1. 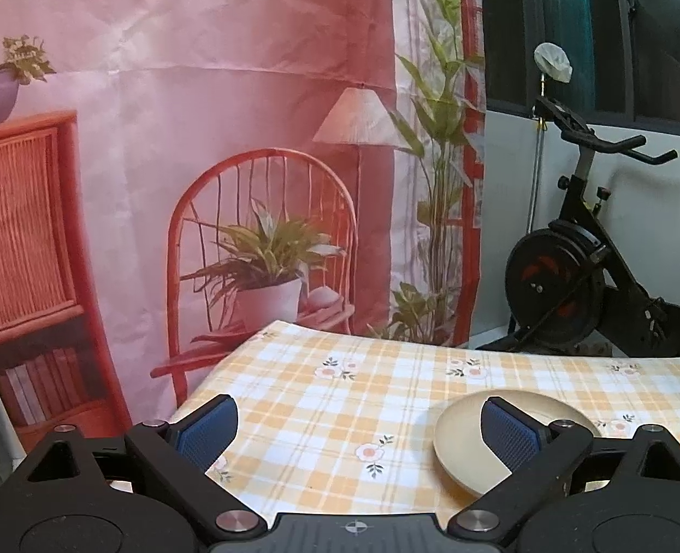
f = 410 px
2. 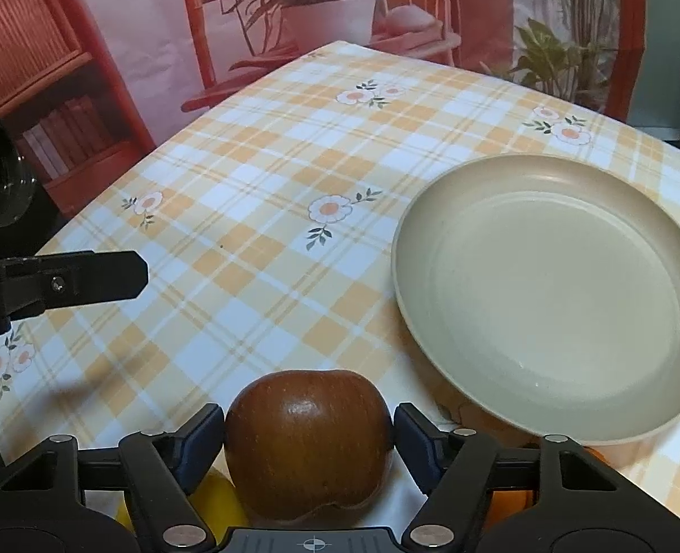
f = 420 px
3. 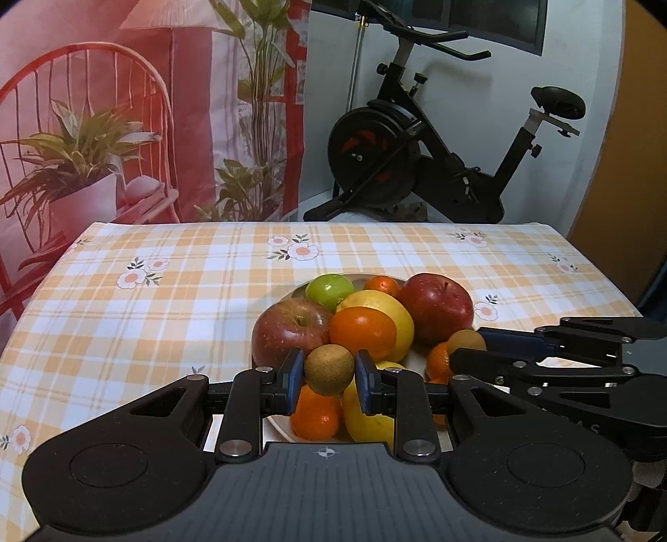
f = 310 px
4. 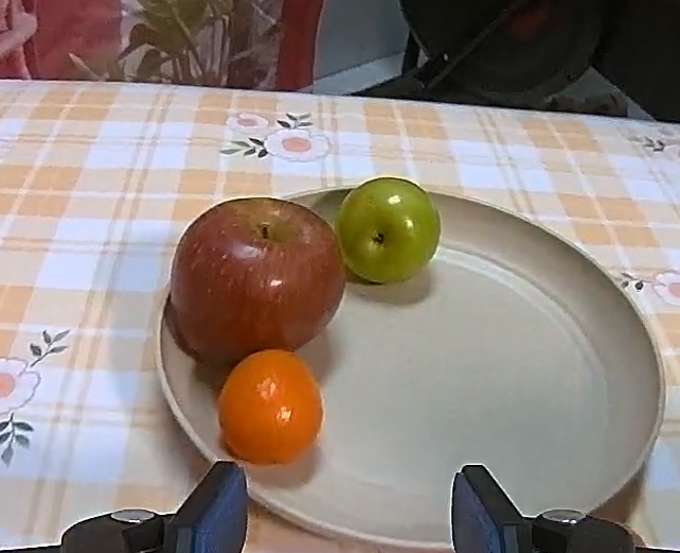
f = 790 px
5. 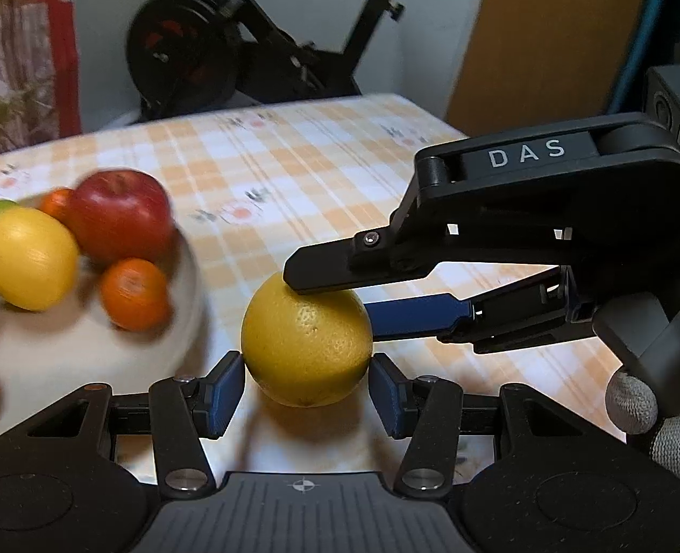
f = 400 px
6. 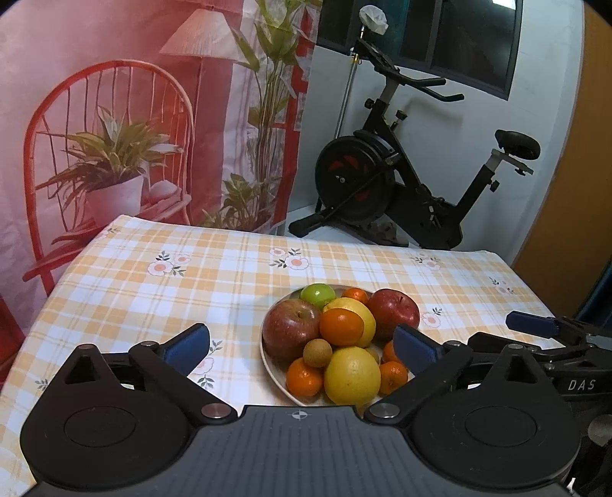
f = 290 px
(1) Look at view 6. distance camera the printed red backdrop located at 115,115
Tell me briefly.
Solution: Around 401 mm.
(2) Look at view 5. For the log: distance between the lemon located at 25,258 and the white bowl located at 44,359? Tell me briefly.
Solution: Around 55 mm.
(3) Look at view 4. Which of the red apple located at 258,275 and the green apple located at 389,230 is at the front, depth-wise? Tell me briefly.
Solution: The red apple, by the look of it.
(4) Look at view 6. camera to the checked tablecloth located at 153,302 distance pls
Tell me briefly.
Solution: Around 332 mm.
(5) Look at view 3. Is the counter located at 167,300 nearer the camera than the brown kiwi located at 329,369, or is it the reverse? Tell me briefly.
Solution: The brown kiwi.
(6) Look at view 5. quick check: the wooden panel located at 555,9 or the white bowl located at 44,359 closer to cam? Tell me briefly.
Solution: The white bowl is closer.
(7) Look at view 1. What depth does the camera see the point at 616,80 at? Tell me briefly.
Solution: Depth: 1366 mm.
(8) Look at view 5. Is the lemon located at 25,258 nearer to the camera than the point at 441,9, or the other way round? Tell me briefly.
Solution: The lemon located at 25,258 sits closer.
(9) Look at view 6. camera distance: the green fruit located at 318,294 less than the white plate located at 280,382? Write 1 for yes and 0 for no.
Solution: 0
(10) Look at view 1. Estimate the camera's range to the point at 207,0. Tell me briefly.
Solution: Close to 537 mm.
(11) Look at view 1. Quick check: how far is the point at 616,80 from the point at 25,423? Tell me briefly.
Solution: Somewhere around 2242 mm.
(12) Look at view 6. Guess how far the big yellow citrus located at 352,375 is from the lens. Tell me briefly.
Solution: Close to 236 mm.
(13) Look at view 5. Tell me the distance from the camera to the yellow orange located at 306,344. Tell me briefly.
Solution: The depth is 138 mm.
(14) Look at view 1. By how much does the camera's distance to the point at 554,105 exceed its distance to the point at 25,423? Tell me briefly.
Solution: 799 mm behind.
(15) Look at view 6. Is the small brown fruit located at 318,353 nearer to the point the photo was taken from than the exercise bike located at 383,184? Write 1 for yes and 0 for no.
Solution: 1
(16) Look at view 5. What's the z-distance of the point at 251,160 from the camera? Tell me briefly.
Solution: About 347 mm from the camera.
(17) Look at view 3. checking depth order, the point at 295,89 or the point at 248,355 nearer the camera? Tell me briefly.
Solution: That would be the point at 248,355.
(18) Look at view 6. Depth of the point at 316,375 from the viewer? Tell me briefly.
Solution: Depth: 252 mm.
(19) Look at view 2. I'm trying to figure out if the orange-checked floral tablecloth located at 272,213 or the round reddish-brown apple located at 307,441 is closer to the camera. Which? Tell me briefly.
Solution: Should be the round reddish-brown apple.
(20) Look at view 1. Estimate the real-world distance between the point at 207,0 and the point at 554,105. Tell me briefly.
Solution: Roughly 1264 mm.
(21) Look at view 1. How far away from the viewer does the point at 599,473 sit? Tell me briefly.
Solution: Maybe 77 mm.
